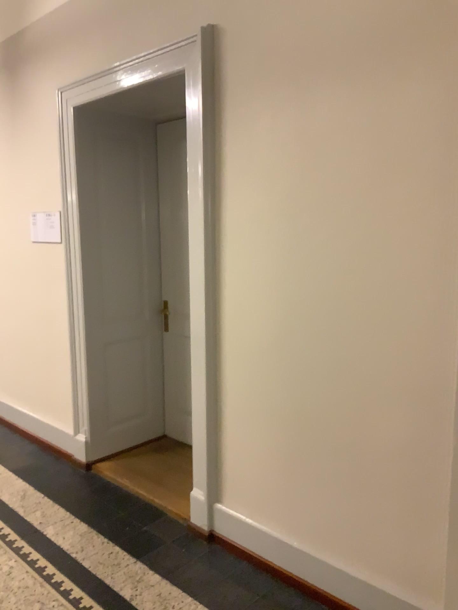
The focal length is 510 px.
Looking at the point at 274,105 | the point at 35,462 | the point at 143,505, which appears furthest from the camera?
the point at 35,462

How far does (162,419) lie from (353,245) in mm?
2408

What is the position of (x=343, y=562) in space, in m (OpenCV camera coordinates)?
(0.48, 1.10, 2.13)

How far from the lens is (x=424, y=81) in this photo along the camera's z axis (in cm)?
173

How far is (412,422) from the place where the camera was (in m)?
1.88

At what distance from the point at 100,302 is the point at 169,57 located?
63.5 inches

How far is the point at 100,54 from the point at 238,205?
1419 mm

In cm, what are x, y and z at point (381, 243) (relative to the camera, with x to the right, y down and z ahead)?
(57, -21, 190)

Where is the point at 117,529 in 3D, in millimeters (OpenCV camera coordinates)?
(-594, 1233, 2730)

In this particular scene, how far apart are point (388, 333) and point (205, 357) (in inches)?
38.0

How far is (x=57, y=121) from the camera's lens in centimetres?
332

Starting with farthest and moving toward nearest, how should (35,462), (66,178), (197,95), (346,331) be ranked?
(35,462)
(66,178)
(197,95)
(346,331)

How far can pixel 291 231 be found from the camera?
7.14 feet

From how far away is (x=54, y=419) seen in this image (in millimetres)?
3799

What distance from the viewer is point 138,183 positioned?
3.54m

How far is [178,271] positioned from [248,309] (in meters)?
1.35

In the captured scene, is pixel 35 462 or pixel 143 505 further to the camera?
pixel 35 462

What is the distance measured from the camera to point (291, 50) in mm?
2094

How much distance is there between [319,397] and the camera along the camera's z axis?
7.06 feet

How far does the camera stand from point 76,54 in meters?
3.16

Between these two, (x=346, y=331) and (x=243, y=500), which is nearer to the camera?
(x=346, y=331)

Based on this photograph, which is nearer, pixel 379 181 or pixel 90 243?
pixel 379 181

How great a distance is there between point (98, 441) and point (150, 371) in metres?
0.60
